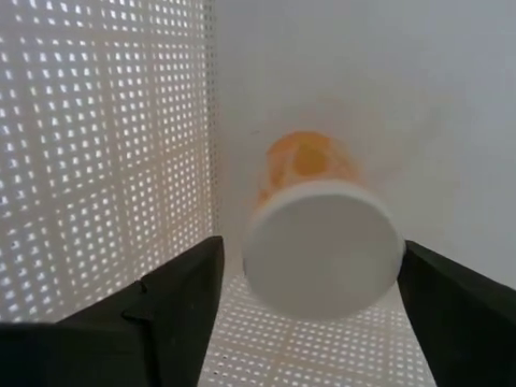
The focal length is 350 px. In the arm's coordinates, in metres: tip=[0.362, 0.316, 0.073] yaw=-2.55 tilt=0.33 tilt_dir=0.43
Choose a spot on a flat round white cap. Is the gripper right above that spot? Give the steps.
Flat round white cap: pixel (320, 246)
Going straight down, the gripper lands at: (316, 257)
Error right in the picture ≈ 0.004 m
Error up in the picture ≈ 0.010 m
Picture right, in the arm's axes = (cos(yaw), sin(yaw)) = (cos(-2.55), sin(-2.55)) = (-0.830, -0.558)
Picture up, in the arm's axes = (-sin(yaw), cos(yaw)) = (0.558, -0.830)
Move = error right × picture right + error up × picture up = 0.004 × (-0.830, -0.558) + 0.010 × (0.558, -0.830) = (0.002, -0.011) m
Target = tip + move = (0.362, 0.316) + (0.002, -0.011) = (0.364, 0.305) m
Length of the move = √(0.002² + (-0.011)²) = 0.011 m
Lined up (within 0.02 m)? 0.011 < 0.02, so yes
